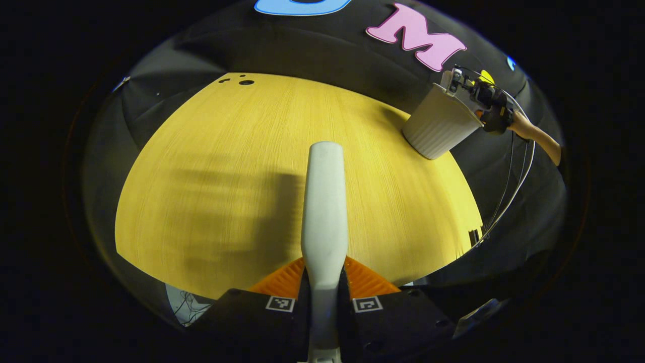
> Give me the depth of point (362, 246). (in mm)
236 mm
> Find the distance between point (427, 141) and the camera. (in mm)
426 mm
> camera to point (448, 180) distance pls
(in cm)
46.3 cm
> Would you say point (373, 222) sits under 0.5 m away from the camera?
yes
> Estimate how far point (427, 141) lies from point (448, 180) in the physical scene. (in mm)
191 mm
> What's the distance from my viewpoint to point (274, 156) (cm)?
27.9 cm
